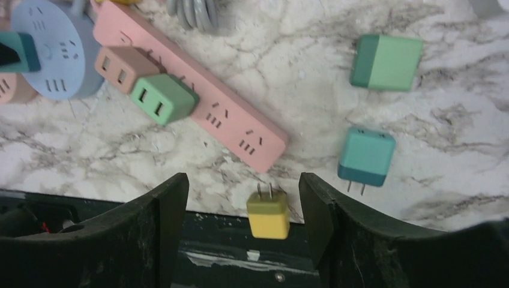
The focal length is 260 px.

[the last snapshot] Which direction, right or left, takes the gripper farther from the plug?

left

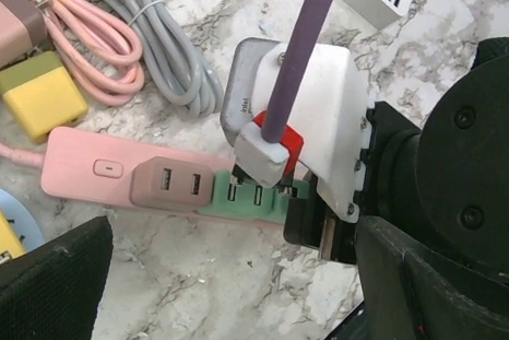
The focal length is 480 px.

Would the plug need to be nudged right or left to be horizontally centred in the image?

right

